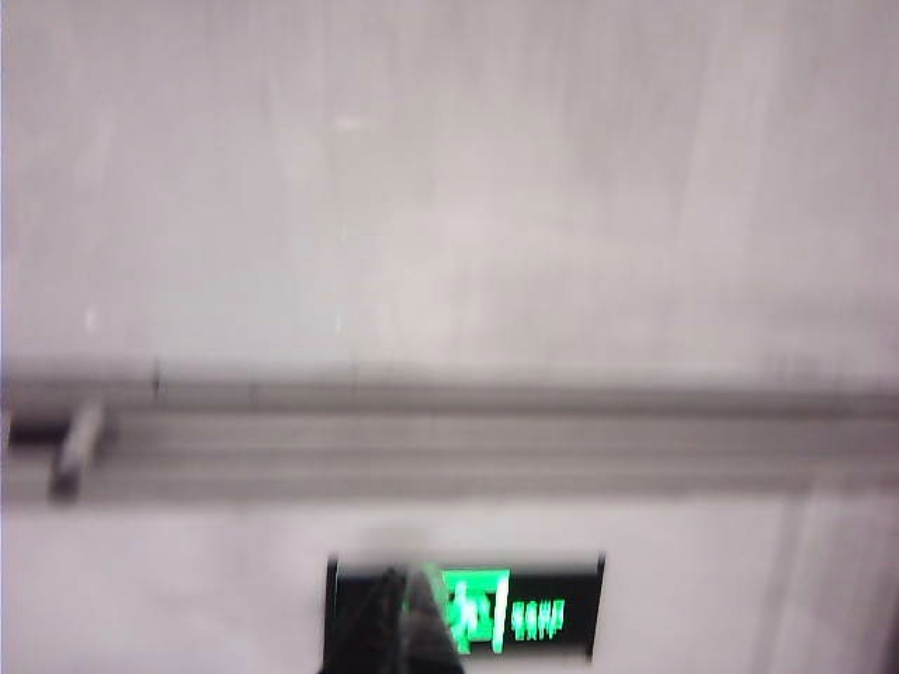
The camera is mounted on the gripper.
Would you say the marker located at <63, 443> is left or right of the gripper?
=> left
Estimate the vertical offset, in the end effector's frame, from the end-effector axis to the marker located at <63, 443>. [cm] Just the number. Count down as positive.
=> 19.4
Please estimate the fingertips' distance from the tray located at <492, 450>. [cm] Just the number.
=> 35.8
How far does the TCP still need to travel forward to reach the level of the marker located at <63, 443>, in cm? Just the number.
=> 24.9
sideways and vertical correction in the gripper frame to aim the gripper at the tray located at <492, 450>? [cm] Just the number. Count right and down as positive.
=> [2.8, 22.2]
